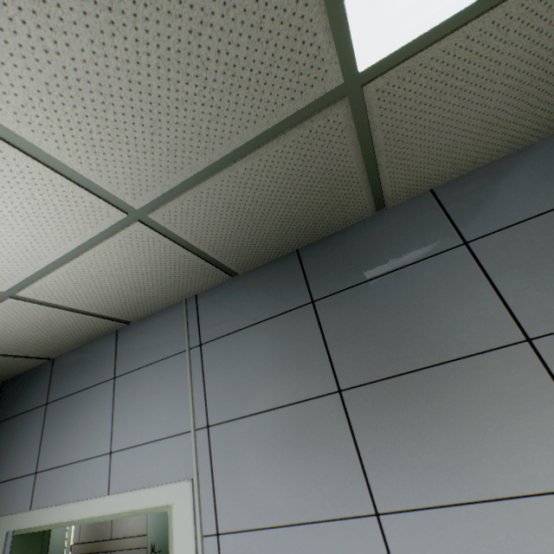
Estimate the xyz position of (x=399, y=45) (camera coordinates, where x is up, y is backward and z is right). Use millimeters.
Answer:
(717, -858, 379)

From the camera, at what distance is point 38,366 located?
2.56m

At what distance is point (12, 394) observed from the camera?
2596 mm

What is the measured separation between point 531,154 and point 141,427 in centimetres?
270

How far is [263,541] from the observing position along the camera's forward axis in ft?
4.25

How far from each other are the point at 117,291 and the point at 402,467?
1.79 metres

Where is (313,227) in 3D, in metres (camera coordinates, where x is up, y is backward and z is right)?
(0.29, -1.59, 0.21)

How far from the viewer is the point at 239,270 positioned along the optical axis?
72.5 inches

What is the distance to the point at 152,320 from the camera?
2113 mm

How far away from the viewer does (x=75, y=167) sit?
979 mm

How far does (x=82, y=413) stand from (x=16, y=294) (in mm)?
1085

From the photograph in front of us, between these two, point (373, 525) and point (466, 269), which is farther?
point (466, 269)

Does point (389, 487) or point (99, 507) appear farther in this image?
point (99, 507)

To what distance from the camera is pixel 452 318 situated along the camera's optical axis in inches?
49.9

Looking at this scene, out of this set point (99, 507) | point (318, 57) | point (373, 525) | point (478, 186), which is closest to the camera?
point (318, 57)

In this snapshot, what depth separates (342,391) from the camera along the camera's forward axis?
1365 millimetres

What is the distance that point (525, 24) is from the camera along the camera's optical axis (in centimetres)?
88

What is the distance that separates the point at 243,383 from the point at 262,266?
2.41ft

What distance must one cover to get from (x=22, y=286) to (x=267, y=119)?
5.22 ft

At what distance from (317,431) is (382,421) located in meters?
0.31

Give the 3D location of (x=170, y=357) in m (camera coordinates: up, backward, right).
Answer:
(-0.56, -1.91, -0.73)

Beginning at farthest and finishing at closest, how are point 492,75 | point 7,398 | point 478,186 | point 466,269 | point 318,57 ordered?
point 7,398 > point 478,186 > point 466,269 > point 492,75 > point 318,57

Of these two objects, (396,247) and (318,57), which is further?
(396,247)
